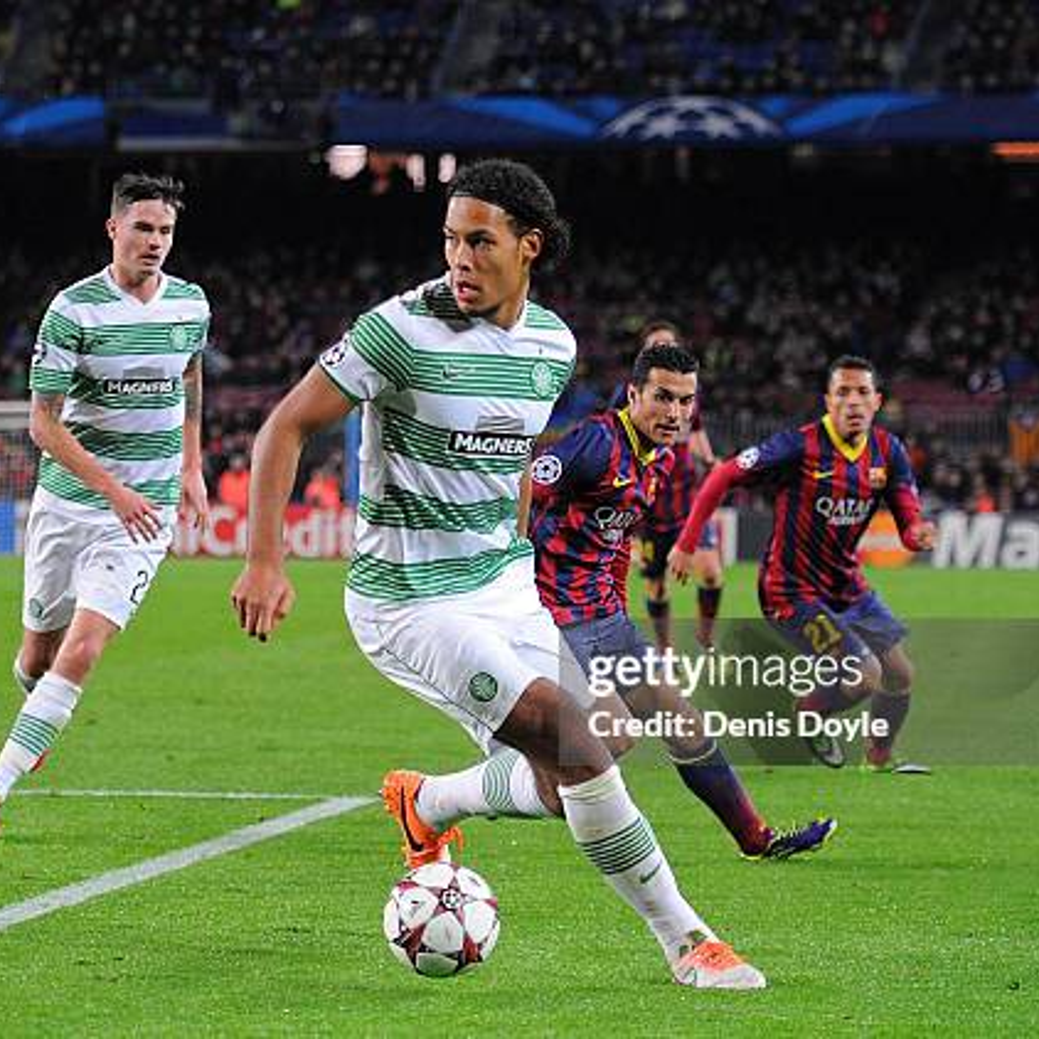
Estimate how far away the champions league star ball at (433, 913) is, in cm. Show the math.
Edge pixels: (381, 922), (501, 922)
Physical span ~ 29.9 cm
Apparent span = 501 - 381 = 120 px
Focal length ~ 2660 px
Depth = focal length * physical span / apparent span = 2660 * 29.9 / 120 = 662.8 cm
